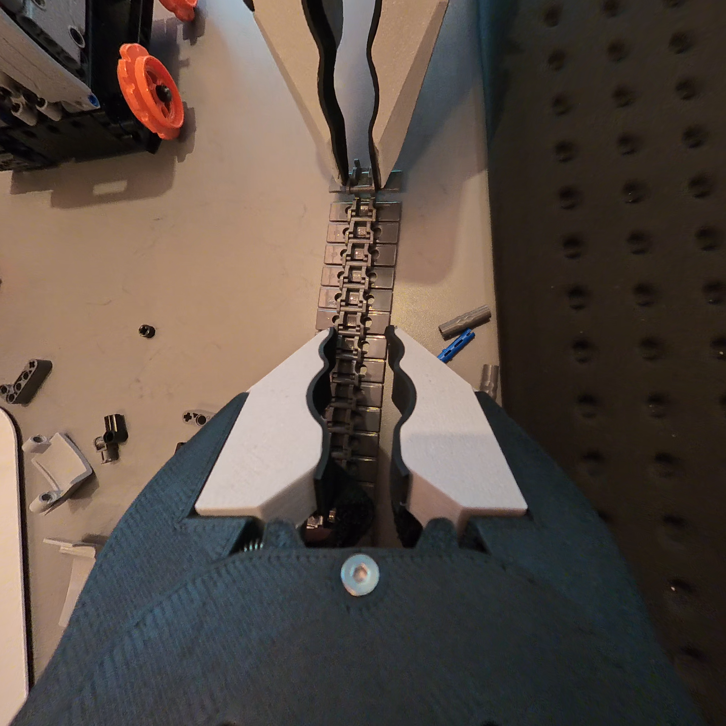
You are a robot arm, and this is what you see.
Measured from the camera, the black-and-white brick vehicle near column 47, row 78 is 0.138 metres away.
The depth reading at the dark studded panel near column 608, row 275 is 0.123 metres.
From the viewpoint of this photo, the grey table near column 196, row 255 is 0.181 metres away.
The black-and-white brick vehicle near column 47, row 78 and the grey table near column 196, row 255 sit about 0.090 metres from each other.
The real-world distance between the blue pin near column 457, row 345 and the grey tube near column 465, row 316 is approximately 0.014 metres.
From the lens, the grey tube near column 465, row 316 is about 0.145 metres away.
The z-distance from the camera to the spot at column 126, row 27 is 0.176 metres.
